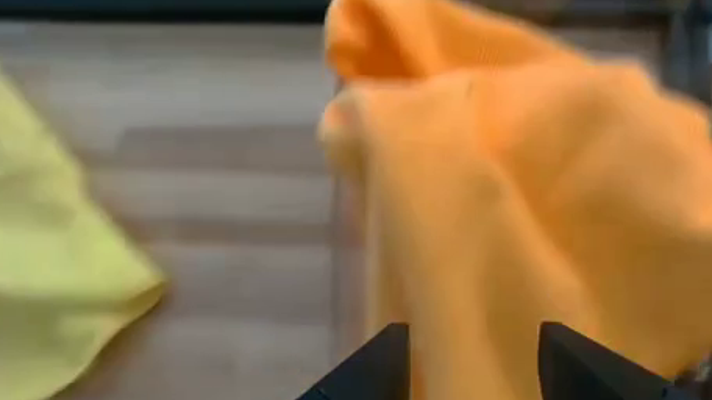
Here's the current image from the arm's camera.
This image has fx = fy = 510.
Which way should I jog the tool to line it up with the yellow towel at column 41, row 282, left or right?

To line up with the yellow towel at column 41, row 282, the gripper must shift left.

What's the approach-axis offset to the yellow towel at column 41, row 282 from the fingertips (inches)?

The approach depth from the fingertips to the yellow towel at column 41, row 282 is about 6.0 in.

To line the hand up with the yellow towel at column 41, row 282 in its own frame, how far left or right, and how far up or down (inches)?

The alignment correction needed for the yellow towel at column 41, row 282 in gripper coordinates is 8.8 in left and 2.0 in down.

